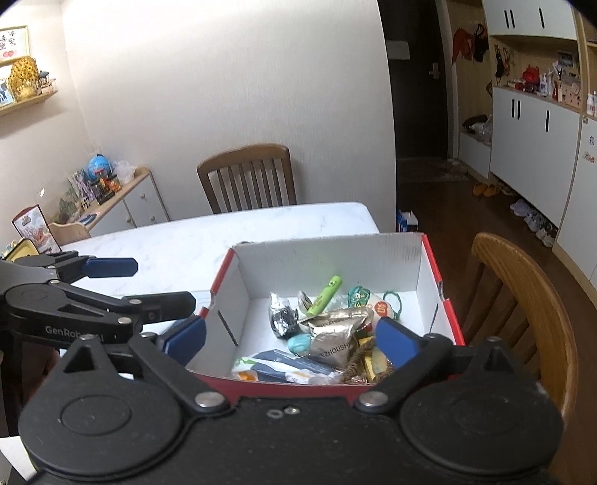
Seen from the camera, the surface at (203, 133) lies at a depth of 1.241 m.
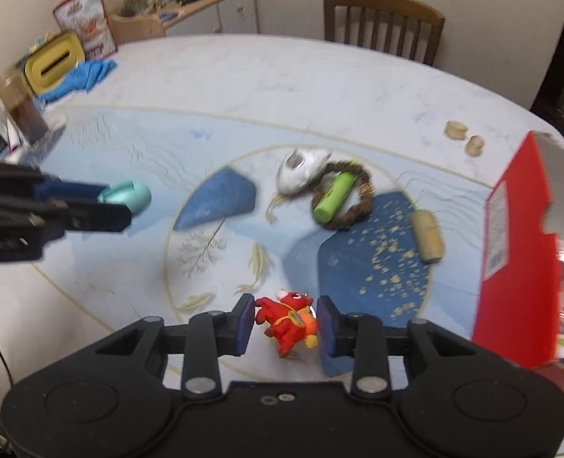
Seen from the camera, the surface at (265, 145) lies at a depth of 0.334 m.
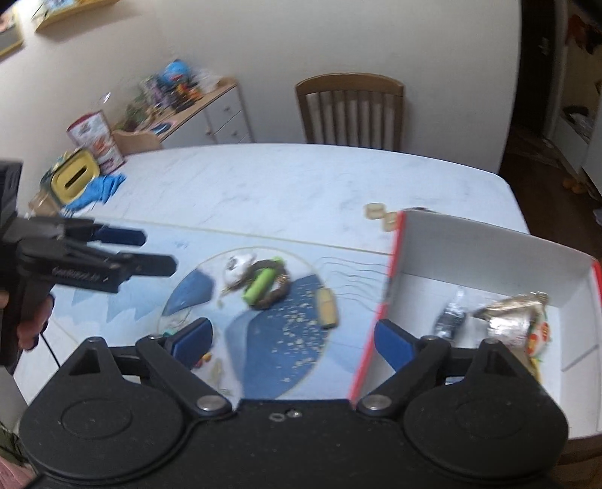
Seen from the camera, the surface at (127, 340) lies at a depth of 0.362 m.
